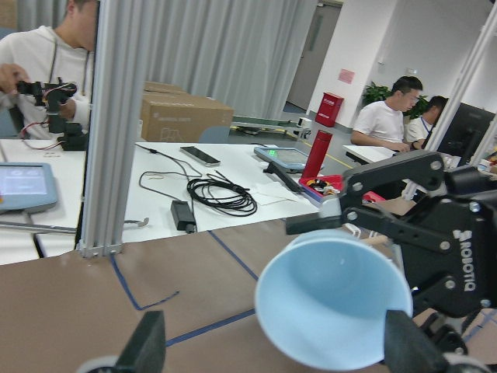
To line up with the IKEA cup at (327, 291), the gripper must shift right.
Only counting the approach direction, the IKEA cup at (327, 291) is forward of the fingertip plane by 8.1 cm.
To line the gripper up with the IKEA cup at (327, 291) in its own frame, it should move 3.9 cm to the right and 2.1 cm down.
